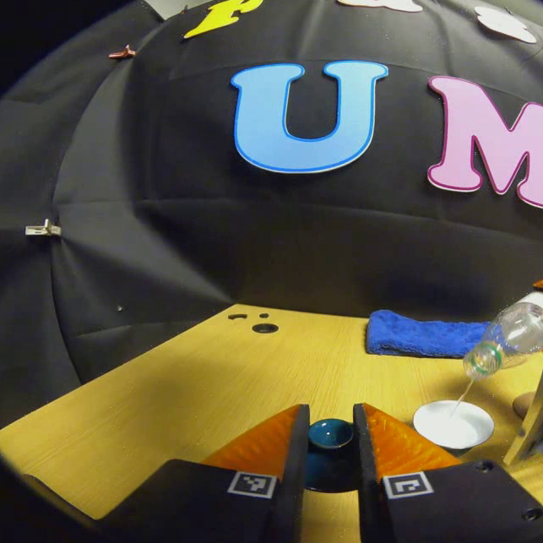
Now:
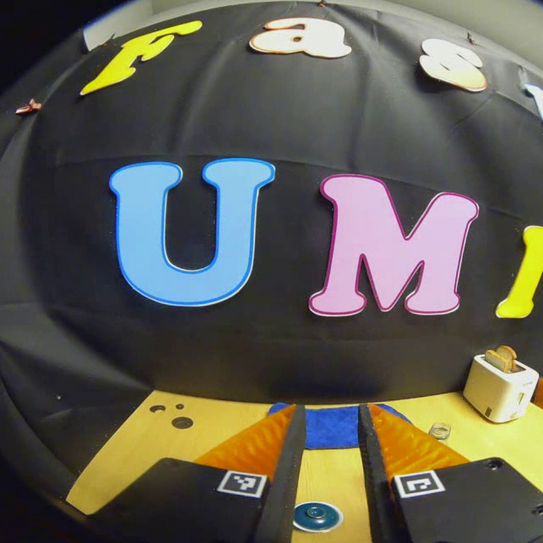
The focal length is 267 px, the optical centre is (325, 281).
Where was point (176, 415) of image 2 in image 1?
[258, 322]
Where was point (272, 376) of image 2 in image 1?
[380, 270]
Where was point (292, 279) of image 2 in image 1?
[409, 154]
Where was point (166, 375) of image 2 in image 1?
[255, 281]
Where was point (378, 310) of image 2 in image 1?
[494, 192]
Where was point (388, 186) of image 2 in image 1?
[485, 90]
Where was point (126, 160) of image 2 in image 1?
[248, 66]
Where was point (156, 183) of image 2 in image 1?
[280, 77]
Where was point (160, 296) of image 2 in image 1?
[273, 165]
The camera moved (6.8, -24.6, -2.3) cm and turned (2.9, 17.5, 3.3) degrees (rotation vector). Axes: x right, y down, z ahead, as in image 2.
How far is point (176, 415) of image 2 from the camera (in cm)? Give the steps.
Match in image 1: (258, 322)
Lens distortion: too large to triangulate
Depth by eye ≈ 52.3 cm
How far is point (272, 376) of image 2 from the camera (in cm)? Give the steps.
Match in image 1: (380, 270)
Lens distortion: too large to triangulate
Depth by eye ≈ 57.1 cm
